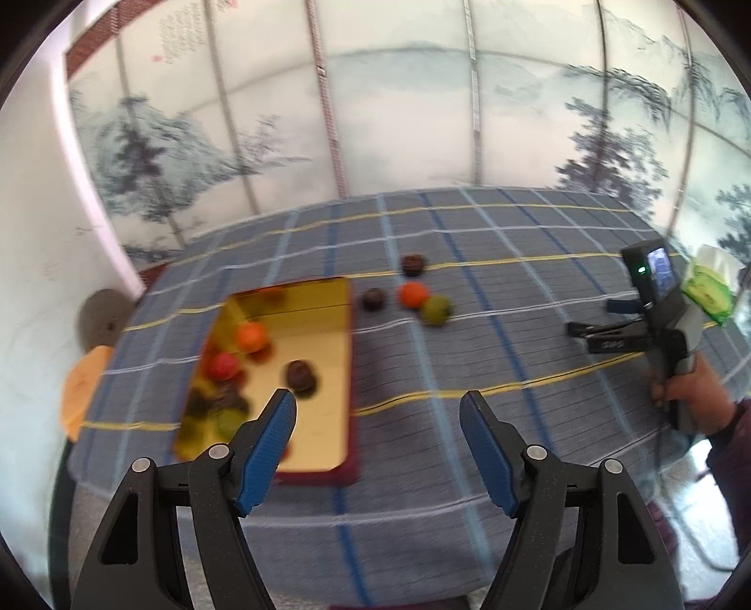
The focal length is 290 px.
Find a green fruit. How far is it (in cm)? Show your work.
Location: (435, 310)
Endpoints: (425, 323), (447, 298)
Apparent size = √((447 − 425)² + (323 − 298)²) = 33 px
Real size ≈ 4.0 cm
Distance from the camera = focal length × real size / apparent size = 290 × 4.0 / 33 = 35.2 cm
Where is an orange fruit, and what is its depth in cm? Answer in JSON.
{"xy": [252, 337], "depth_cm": 33.1}
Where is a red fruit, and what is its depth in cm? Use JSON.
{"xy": [223, 366], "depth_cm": 30.5}
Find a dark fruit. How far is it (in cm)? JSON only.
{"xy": [301, 374], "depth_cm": 29.4}
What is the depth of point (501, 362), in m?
0.295
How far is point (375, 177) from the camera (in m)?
0.950
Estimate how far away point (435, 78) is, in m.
0.687
